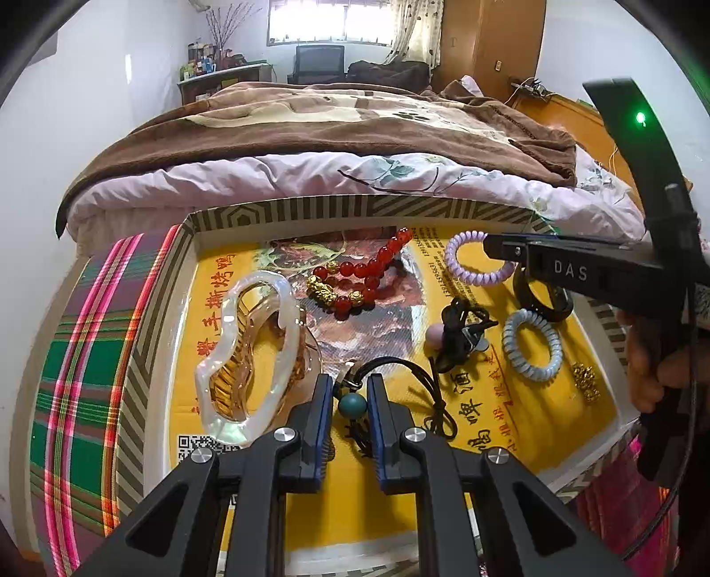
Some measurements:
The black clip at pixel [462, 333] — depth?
6 inches

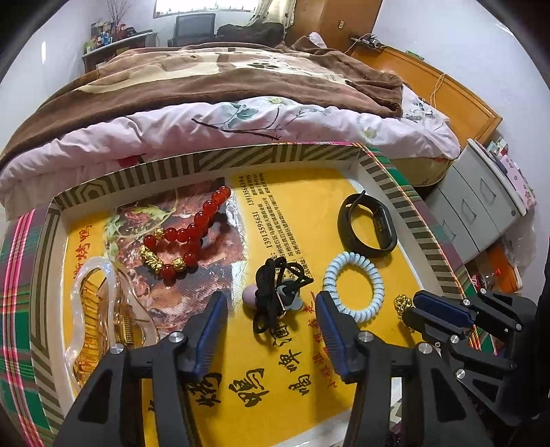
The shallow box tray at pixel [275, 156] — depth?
7 inches

